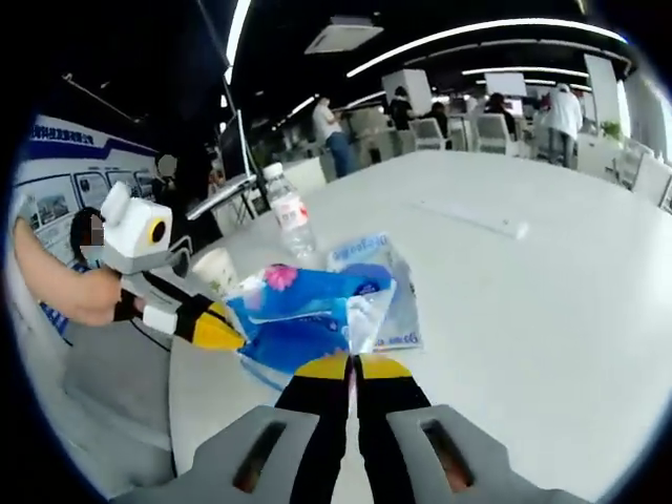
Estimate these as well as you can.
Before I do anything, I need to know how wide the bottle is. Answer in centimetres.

5.3 cm

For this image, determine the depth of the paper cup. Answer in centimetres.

32.3 cm

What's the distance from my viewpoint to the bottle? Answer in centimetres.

35.9 cm

